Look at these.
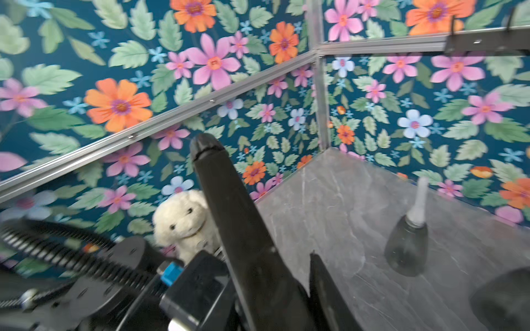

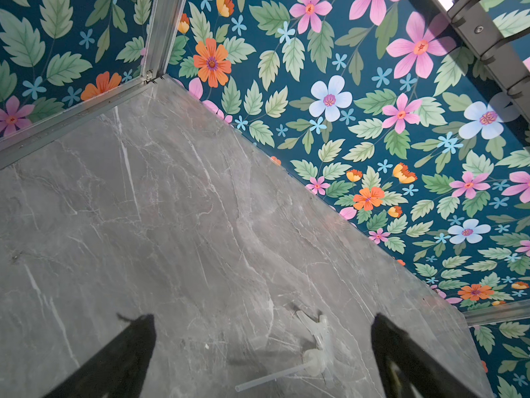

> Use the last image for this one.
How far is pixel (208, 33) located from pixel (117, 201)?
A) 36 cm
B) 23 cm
A)
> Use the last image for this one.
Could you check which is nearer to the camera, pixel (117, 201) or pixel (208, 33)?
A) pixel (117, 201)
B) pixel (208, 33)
A)
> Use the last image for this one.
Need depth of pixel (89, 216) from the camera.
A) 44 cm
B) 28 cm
B)
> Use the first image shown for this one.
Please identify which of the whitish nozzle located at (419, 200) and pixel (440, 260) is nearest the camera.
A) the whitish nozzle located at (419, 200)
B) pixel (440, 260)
A)
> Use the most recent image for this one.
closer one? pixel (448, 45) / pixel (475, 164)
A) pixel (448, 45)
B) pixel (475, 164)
A)
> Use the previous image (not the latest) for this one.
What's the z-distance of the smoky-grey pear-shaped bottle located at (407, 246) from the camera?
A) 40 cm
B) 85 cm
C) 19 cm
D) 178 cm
A)
